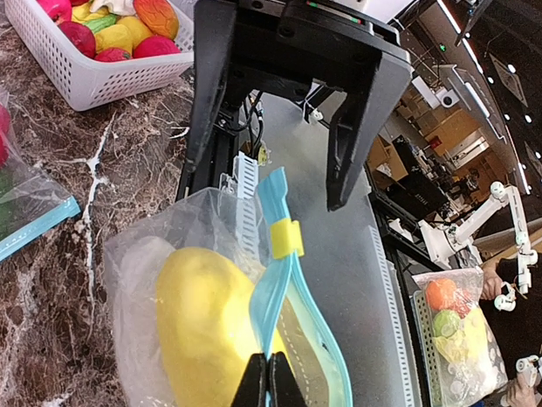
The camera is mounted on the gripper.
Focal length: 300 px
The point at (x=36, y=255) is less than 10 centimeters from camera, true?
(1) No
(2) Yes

1

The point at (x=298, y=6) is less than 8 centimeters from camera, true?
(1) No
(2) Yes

1

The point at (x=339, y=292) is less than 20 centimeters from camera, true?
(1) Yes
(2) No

2

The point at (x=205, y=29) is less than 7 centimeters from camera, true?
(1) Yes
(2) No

2

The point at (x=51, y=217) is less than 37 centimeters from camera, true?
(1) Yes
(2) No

1

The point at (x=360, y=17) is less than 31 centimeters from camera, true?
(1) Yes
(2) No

1

